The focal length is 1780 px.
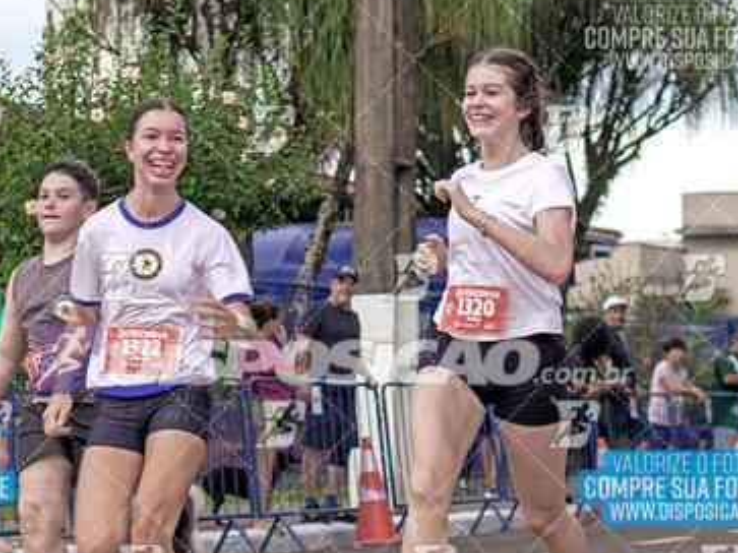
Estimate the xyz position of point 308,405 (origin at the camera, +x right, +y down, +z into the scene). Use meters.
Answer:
(-0.47, 1.00, 13.81)

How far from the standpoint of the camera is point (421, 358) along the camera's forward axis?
561 cm

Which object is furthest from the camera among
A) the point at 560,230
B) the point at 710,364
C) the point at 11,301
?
the point at 710,364

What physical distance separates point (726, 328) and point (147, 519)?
68.6 feet

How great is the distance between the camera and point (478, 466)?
1594 cm

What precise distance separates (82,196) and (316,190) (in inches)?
399

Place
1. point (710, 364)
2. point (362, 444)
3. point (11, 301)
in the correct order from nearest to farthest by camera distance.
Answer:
point (11, 301) → point (362, 444) → point (710, 364)

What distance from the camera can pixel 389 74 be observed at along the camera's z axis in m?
14.6

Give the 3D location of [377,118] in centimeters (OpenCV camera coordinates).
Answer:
(7, -129, 1464)

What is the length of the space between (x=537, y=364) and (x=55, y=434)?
5.81ft

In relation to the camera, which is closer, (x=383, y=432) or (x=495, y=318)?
(x=495, y=318)

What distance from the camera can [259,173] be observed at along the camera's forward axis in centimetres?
1523

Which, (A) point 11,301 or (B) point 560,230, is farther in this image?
(A) point 11,301

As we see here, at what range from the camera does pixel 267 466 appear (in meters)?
13.0

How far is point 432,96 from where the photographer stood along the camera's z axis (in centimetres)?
2468

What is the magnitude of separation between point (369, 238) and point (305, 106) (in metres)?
7.60

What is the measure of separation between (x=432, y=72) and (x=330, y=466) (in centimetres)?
1126

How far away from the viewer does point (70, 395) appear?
6171mm

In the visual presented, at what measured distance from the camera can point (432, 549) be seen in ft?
17.2

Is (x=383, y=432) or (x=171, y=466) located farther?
(x=383, y=432)

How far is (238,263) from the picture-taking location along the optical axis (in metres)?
5.89

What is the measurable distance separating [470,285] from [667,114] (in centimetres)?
2502

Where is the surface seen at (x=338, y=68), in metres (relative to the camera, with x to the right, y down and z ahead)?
(-0.38, -2.55, 21.91)
